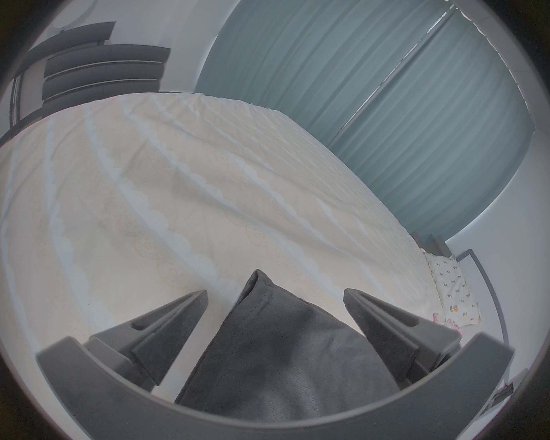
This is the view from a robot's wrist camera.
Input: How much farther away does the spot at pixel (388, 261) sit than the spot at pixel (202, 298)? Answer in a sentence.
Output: The range offset of the spot at pixel (388, 261) beyond the spot at pixel (202, 298) is 9.9 inches.
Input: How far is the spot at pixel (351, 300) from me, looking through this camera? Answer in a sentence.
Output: Measured from the camera, the spot at pixel (351, 300) is 3.2 inches away.
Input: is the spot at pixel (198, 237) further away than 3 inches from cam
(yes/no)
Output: yes
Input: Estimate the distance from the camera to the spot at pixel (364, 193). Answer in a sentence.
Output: Seen from the camera, the spot at pixel (364, 193) lies at a depth of 26.6 inches.
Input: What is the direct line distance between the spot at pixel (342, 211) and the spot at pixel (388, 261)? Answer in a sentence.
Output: A straight line from the spot at pixel (342, 211) to the spot at pixel (388, 261) would be 7.9 inches long.
